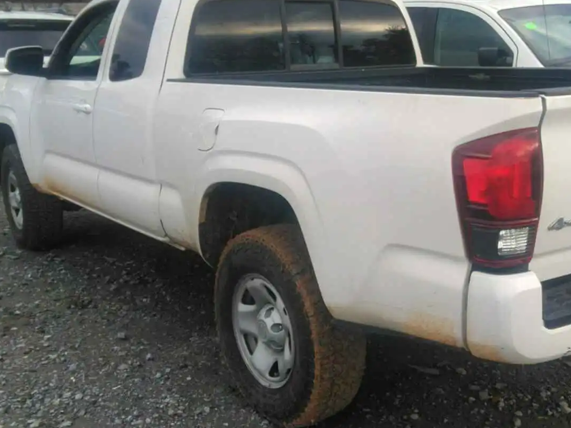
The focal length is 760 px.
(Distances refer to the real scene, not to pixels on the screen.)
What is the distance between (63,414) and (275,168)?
5.13 feet

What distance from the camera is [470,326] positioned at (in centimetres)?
238

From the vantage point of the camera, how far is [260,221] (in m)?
3.62

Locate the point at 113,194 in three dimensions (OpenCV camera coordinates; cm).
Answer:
(-96, -11, 442)

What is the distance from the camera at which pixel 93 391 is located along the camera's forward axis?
3817mm

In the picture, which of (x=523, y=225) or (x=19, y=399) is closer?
(x=523, y=225)

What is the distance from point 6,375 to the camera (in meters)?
4.01

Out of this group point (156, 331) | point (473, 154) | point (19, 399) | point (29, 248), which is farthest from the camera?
point (29, 248)

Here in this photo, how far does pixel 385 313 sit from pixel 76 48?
3.22 meters

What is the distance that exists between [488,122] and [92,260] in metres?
4.08

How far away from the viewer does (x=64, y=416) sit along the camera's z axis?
11.8ft

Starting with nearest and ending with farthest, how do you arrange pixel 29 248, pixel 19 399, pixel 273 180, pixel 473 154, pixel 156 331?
pixel 473 154, pixel 273 180, pixel 19 399, pixel 156 331, pixel 29 248

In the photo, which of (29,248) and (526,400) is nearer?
(526,400)

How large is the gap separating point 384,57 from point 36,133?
2.42 metres

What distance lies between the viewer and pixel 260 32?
4154 millimetres

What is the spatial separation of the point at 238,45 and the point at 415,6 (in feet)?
13.3

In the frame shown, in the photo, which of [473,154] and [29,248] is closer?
[473,154]

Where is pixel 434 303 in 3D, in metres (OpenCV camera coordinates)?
(0.49, 0.29, 2.48)

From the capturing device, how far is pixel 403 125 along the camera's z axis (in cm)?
249

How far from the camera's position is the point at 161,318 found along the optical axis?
467cm

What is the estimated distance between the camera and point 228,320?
11.7 ft

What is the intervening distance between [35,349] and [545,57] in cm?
479

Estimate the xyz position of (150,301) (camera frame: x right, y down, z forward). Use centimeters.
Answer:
(-85, 55, 496)
